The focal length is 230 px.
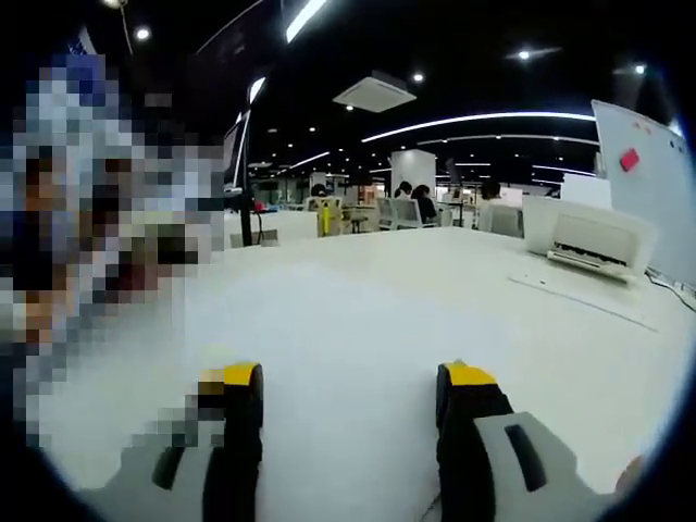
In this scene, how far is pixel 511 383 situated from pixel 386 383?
79 millimetres

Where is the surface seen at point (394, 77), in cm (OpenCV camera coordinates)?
(62.9, -257.8, 233.7)

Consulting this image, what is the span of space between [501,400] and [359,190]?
5.322 meters

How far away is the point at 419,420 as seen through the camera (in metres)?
0.086

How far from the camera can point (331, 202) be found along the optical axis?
8.278 ft

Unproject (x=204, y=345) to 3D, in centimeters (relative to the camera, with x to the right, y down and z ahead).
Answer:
(-10.7, 6.1, 13.8)

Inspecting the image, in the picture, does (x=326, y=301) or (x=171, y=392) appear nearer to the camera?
(x=171, y=392)

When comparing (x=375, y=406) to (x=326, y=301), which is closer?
(x=375, y=406)

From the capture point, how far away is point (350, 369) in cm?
12.8

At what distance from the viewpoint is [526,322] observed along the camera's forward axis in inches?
6.33

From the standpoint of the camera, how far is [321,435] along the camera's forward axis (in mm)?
80

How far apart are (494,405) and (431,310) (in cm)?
14.4

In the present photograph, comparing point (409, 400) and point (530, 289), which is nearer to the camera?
point (409, 400)

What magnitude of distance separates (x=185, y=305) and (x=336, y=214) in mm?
2488

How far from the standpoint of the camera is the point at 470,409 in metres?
0.062

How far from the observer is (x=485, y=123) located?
3.515m

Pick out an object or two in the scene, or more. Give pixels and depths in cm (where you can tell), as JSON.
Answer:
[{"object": "bare white table", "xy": [359, 305], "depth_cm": 21.8}, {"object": "white printer", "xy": [587, 239]}, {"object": "whiteboard", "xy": [647, 185]}, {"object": "flat sheet", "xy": [571, 296]}]

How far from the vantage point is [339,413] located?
3.68 inches
